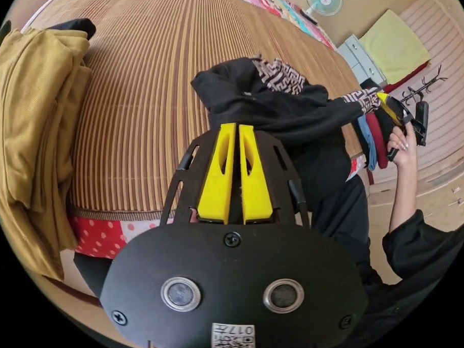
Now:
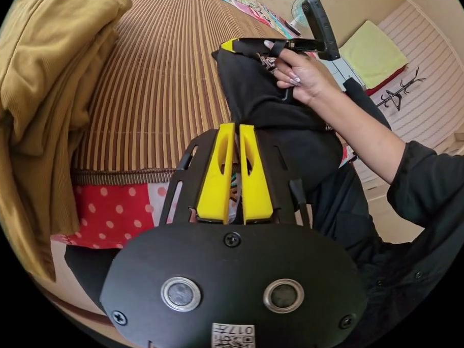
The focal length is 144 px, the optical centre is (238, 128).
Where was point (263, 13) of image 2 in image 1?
[274, 2]
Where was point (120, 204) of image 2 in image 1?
[106, 231]
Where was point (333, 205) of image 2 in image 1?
[333, 221]
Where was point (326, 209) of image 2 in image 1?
[325, 224]
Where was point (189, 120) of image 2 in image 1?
[157, 161]
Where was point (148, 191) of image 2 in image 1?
[123, 224]
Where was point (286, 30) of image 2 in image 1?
[301, 19]
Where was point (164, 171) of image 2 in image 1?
[135, 211]
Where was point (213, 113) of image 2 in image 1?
[184, 148]
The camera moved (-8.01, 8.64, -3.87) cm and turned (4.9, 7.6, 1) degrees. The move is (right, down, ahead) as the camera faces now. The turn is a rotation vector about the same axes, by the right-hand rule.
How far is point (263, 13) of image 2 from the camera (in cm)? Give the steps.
In image 1: (274, 2)
Lens distortion: too large to triangulate
Depth by eye ≈ 125.2 cm
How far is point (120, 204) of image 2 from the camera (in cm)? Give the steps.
In image 1: (106, 231)
Lens distortion: too large to triangulate
Depth by eye ≈ 12.7 cm
